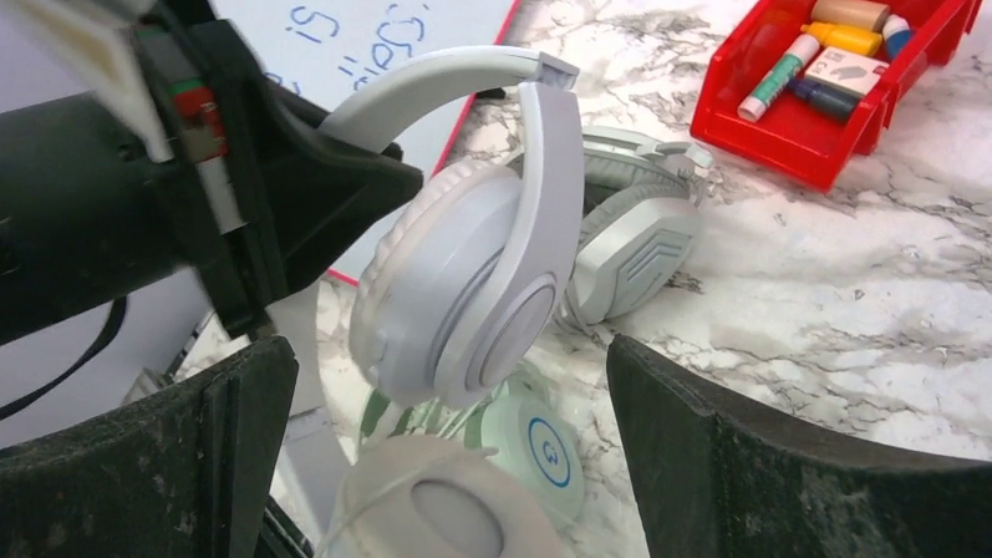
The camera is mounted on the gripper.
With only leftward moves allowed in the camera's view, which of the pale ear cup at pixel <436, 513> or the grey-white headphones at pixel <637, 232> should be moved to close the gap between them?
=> the grey-white headphones
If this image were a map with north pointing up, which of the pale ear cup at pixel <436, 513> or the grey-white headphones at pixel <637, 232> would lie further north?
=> the grey-white headphones
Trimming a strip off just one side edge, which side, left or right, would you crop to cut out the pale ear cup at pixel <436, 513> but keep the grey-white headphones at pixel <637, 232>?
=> left
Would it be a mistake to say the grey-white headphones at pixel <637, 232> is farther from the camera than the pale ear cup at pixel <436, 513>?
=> no
